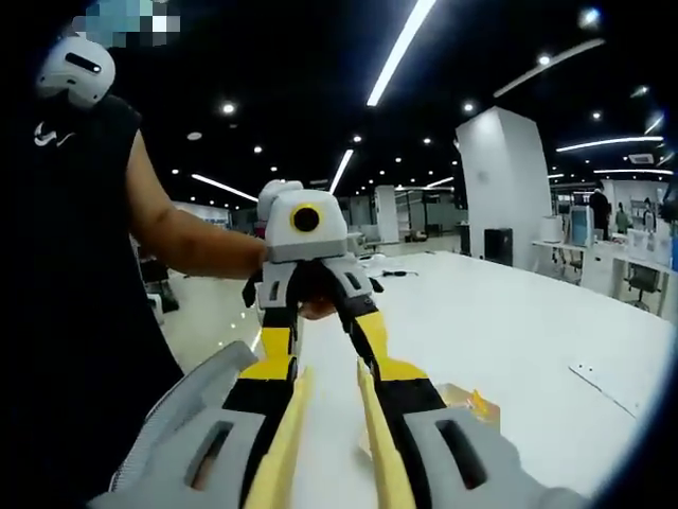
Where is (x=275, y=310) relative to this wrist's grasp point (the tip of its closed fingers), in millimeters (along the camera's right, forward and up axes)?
(-55, 32, 18)

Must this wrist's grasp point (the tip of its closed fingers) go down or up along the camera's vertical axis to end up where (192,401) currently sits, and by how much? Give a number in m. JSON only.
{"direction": "down", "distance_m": 0.136}

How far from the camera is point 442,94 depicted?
6.890ft

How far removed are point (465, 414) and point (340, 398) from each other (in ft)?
1.262

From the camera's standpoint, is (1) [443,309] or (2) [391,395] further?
(1) [443,309]

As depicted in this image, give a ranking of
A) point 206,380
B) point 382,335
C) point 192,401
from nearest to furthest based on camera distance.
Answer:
1. point 382,335
2. point 192,401
3. point 206,380

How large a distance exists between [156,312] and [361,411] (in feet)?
5.930

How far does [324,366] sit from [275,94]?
3.002m

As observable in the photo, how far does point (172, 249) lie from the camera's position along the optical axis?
0.952 ft

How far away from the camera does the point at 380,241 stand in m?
6.363

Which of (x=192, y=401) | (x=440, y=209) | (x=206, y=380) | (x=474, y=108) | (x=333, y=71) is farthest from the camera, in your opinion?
(x=440, y=209)

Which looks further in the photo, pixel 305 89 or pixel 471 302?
pixel 305 89

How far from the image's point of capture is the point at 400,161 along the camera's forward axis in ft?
16.327

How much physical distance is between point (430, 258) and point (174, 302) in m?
4.088

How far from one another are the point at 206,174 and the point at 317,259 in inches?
219.05

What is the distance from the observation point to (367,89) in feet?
7.244

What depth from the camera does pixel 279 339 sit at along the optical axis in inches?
5.31

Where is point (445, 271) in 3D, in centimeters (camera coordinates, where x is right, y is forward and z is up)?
(62.6, 116.5, -6.5)

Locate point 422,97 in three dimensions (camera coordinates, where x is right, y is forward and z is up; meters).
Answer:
(1.163, 2.241, 2.185)

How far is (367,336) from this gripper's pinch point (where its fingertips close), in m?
0.014

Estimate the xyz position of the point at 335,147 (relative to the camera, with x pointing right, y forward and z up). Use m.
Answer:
(0.002, 4.116, 2.265)

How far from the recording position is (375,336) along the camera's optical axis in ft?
0.445

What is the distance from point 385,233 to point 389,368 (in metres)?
6.458

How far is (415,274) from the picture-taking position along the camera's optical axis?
1212 millimetres

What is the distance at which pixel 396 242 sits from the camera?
21.142 feet

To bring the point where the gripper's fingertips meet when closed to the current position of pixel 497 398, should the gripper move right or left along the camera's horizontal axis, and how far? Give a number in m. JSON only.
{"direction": "right", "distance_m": 0.283}
